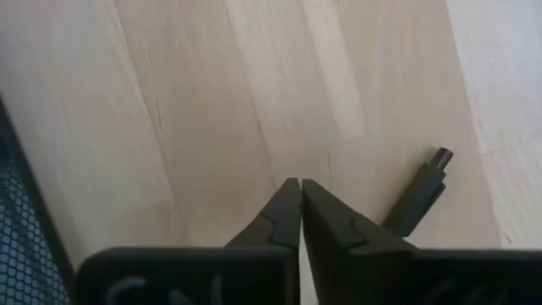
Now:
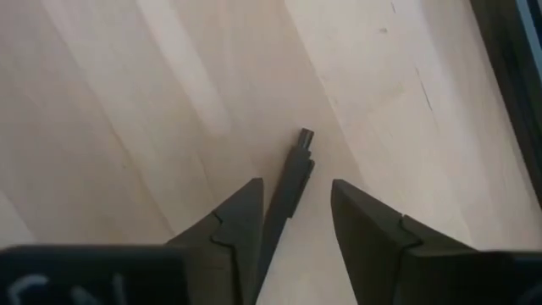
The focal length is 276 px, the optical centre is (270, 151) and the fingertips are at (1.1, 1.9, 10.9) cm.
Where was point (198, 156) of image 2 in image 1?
[326, 154]
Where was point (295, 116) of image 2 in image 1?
[433, 132]
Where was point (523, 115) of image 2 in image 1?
out of view
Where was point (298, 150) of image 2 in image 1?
[431, 169]
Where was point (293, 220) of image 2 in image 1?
[409, 239]
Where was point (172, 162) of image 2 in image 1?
[301, 155]
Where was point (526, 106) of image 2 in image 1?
out of view
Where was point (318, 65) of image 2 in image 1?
[471, 84]
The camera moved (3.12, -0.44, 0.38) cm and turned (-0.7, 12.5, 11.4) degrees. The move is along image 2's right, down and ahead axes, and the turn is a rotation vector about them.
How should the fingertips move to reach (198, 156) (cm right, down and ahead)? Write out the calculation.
Same point in image 1: (326, 154)
Lens distortion: small
With the camera's turn undone = (326, 154) rotated by (0.7, -12.5, -11.4) degrees = (265, 146)
Disparity in x = 265 - 198 = 67 px
Pixels from centre = 265 - 270 = -5 px
Depth = (focal length * move right - pixels from centre * move ahead) / disparity = (276 * 3.12 - (-5) * 0.38) / 67 = (861.12 - (-1.9)) / 67 = 863.02 / 67 = 12.9 cm
Right of the camera = (x - centre x) * depth / focal length = (198 - 270) * 12.9 / 276 = -3.4 cm
Down from the camera = (y - centre y) * depth / focal length = (156 - 151) * 12.9 / 276 = 0.2 cm
From the fingertips = (right, down, depth) - fingertips = (-3.4, 0.2, 12.9) - (1.1, 1.9, 10.9) = (-4.5, -1.7, 2.0) cm
Is that point where the fingertips would close? no
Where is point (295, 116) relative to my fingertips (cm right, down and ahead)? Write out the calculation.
Same point in image 1: (433, 132)
Lens distortion: small
With the camera's turn undone = (433, 132) rotated by (0.7, -12.5, -11.4) degrees = (354, 107)
Disparity in x = 354 - 295 = 59 px
Pixels from centre = 354 - 270 = 84 px
Depth = (focal length * move right - pixels from centre * move ahead) / disparity = (276 * 3.12 - 84 * 0.38) / 59 = (861.12 - 31.92) / 59 = 829.2 / 59 = 14.1 cm
Right of the camera = (x - centre x) * depth / focal length = (295 - 270) * 14.1 / 276 = 1.3 cm
Down from the camera = (y - centre y) * depth / focal length = (116 - 151) * 14.1 / 276 = -1.8 cm
From the fingertips = (right, down, depth) - fingertips = (1.3, -1.8, 14.1) - (1.1, 1.9, 10.9) = (0.2, -3.7, 3.2) cm
Is that point where the fingertips would close? no
